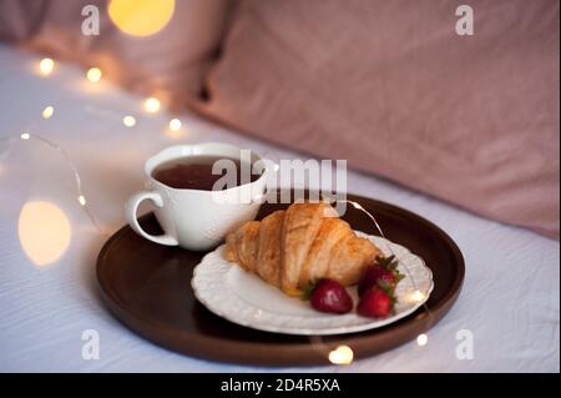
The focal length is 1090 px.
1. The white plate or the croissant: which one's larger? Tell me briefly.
The bigger one is the white plate.
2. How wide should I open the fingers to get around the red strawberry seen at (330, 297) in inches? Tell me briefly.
1.3 in, roughly.
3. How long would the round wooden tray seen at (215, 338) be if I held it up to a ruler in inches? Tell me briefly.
I make the round wooden tray seen at (215, 338) about 11.2 in.
